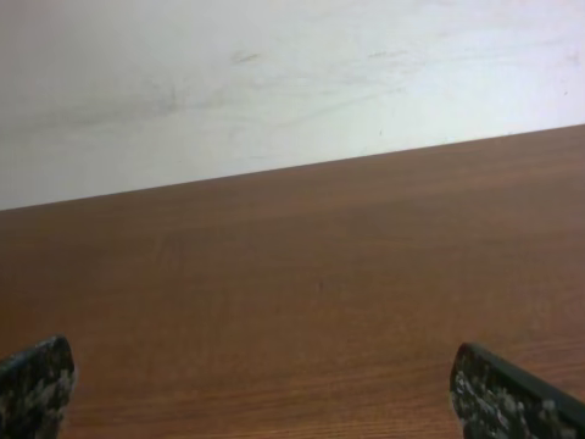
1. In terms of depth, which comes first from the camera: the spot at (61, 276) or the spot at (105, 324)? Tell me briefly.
The spot at (105, 324) is the nearer one.
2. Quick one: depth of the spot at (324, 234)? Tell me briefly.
Depth: 0.450 m.
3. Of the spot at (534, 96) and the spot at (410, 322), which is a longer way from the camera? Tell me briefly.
The spot at (534, 96) is further away.
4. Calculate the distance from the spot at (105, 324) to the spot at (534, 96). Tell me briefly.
0.640 m
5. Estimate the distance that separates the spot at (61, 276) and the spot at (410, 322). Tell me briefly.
About 0.388 m.
